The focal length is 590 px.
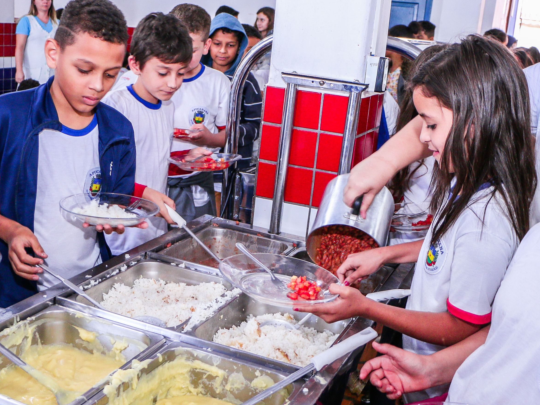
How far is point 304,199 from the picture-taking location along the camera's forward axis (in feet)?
7.85

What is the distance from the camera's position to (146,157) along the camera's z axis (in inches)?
96.9

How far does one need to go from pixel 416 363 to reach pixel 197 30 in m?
2.72

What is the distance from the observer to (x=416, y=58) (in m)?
2.14

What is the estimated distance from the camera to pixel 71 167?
185 cm

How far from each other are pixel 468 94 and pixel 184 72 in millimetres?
1624

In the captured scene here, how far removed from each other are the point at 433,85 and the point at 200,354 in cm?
85

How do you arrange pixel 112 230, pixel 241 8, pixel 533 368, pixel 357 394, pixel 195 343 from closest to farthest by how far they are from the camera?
1. pixel 533 368
2. pixel 195 343
3. pixel 112 230
4. pixel 357 394
5. pixel 241 8

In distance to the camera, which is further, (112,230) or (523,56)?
(523,56)

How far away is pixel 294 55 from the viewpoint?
228 cm

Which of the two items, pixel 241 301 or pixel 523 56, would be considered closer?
pixel 241 301

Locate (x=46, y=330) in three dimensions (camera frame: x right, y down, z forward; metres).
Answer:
(-0.58, 0.33, 1.50)

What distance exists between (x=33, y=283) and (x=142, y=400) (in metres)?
0.68

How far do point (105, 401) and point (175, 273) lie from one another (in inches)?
27.4

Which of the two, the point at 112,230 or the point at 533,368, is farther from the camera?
the point at 112,230

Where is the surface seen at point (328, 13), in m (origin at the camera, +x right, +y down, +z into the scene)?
(0.21, -0.70, 2.19)

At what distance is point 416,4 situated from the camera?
680 centimetres

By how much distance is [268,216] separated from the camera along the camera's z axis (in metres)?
2.51

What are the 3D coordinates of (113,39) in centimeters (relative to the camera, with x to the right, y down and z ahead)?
(-46, -48, 174)

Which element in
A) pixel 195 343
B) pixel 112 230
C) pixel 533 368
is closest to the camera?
pixel 533 368

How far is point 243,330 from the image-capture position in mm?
1699

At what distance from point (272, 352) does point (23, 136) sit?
957 mm

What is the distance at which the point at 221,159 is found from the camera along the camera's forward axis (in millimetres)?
2709
